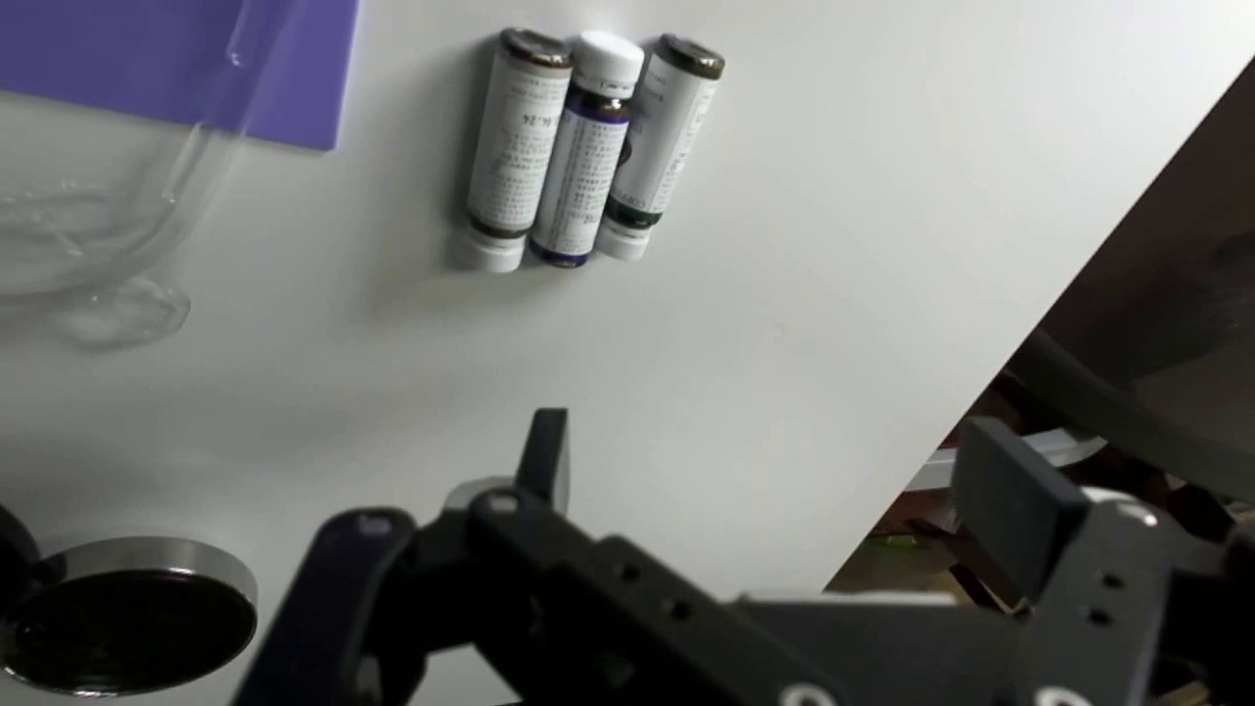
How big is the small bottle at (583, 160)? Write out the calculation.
Real size: about 8.1 cm
Edges: (559, 266), (613, 36)
Size in the image = sqrt((613 - 559)^2 + (266 - 36)^2) = 236 px
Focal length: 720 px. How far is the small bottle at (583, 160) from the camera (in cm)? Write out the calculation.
Depth = focal length * real size / size in the image = 720 * 8.1 / 236 = 24.7 cm
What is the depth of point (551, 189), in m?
0.252
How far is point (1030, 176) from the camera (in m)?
0.355
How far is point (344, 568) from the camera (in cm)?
9.8
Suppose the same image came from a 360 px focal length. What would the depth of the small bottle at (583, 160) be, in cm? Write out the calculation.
Depth = focal length * real size / size in the image = 360 * 8.1 / 236 = 12.4 cm
